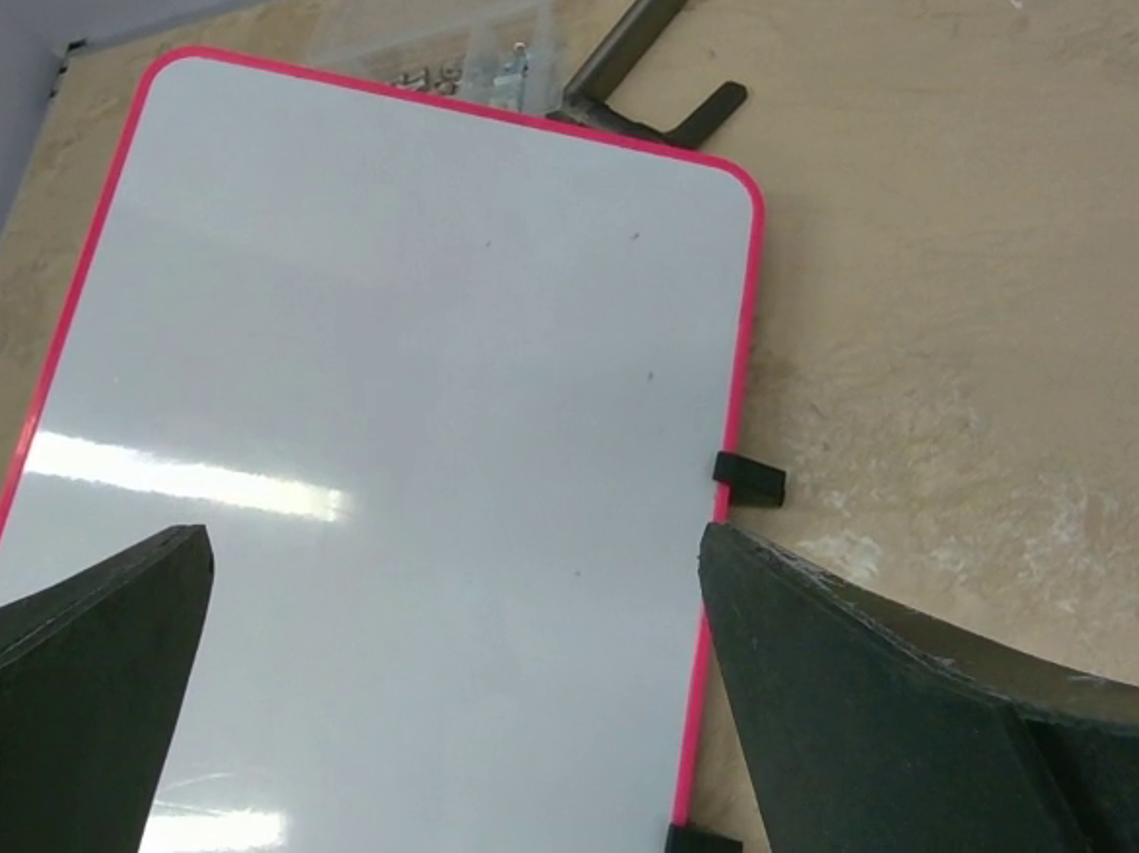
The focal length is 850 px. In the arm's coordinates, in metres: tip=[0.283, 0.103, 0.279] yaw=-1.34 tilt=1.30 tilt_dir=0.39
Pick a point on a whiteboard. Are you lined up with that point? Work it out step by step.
Whiteboard: pixel (395, 368)
Going straight down, the gripper lands at: (764, 692)
Gap right in the image ≈ -0.116 m
Gap up in the image ≈ 0.133 m
Image right, in the arm's axes = (cos(yaw), sin(yaw)) = (cos(-1.34), sin(-1.34)) = (0.229, -0.973)
Image up, in the arm's axes = (-sin(yaw), cos(yaw)) = (0.973, 0.229)
Move = gap right × image right + gap up × image up = -0.116 × (0.229, -0.973) + 0.133 × (0.973, 0.229) = (0.103, 0.143) m
Target = tip + move = (0.283, 0.103) + (0.103, 0.143) = (0.386, 0.246) m
Length of the move = √(0.103² + 0.143²) = 0.176 m
Lined up (within 0.02 m)? 0.176 ≥ 0.02, so no
